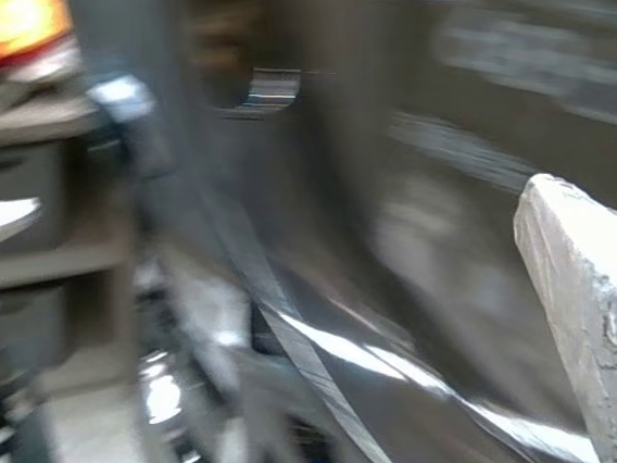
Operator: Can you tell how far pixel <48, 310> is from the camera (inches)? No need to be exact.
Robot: 68 inches.
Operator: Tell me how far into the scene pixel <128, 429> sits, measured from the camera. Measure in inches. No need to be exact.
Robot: 69 inches.
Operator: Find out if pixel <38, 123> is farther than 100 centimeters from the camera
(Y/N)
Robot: Y.
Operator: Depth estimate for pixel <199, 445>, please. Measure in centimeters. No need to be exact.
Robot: 127 centimeters.
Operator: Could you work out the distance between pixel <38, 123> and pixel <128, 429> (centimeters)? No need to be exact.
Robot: 84 centimeters.
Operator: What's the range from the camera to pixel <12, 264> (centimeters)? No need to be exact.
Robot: 157 centimeters.
